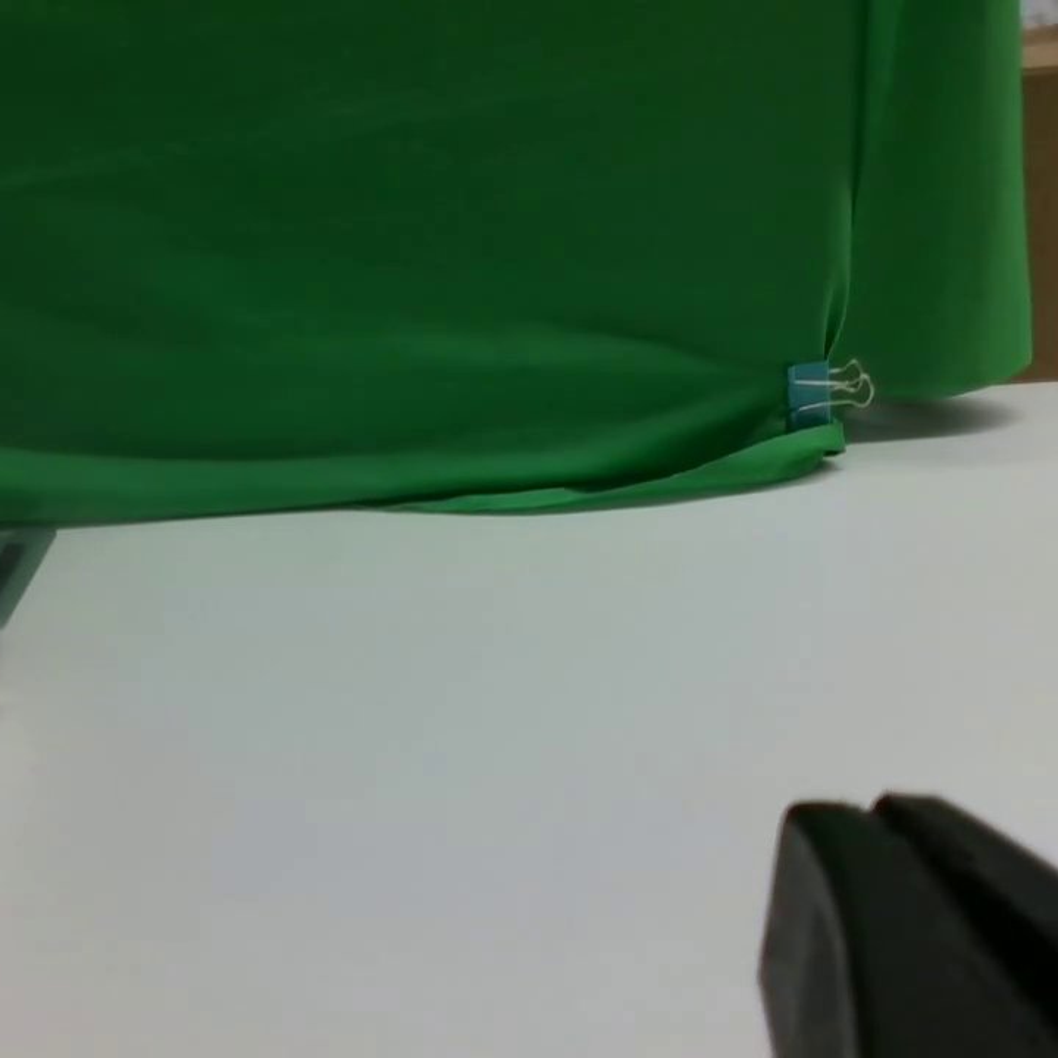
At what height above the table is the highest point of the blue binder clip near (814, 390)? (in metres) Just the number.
0.046
